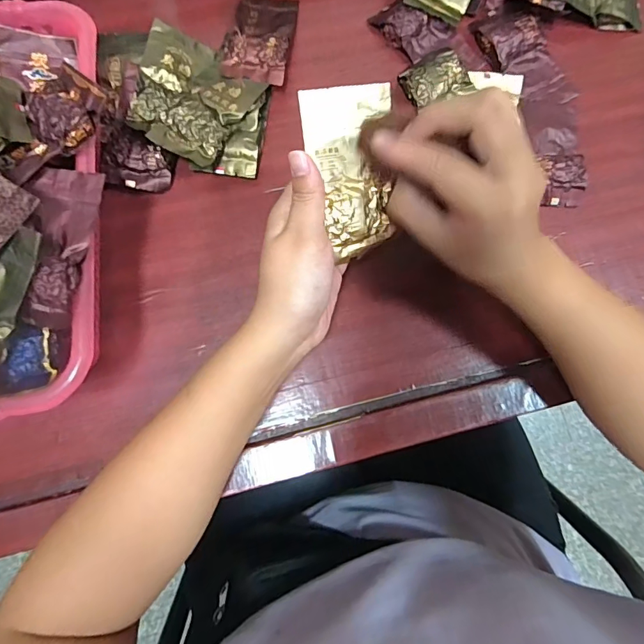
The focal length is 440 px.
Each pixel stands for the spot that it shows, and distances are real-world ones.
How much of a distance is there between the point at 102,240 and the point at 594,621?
0.433 meters

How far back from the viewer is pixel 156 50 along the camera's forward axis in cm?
36.4

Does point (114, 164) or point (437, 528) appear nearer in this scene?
point (114, 164)

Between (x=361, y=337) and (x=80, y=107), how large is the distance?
0.864ft

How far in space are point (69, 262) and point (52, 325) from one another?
0.046 meters

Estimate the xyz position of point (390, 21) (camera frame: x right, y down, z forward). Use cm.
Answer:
(6.5, -28.5, 38.4)

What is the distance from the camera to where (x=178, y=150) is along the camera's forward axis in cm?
34.8

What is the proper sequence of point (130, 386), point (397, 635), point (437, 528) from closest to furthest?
1. point (397, 635)
2. point (130, 386)
3. point (437, 528)

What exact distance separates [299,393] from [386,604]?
0.493ft

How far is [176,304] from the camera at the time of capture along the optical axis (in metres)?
0.366

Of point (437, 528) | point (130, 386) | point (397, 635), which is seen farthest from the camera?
point (437, 528)

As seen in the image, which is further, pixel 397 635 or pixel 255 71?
pixel 255 71

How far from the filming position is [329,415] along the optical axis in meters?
0.351

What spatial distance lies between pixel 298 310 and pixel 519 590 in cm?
23.7

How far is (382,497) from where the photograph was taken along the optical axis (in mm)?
469

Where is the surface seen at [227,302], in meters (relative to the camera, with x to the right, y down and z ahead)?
(-0.078, -0.018, 0.365)

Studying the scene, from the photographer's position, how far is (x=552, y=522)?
0.563 meters

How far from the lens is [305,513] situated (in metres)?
0.483

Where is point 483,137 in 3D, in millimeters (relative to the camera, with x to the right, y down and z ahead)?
(83, -95, 212)

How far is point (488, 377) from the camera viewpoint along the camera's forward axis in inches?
13.92

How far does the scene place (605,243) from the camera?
0.372 m

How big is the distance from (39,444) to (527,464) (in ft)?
1.726

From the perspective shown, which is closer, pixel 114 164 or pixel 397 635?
pixel 397 635
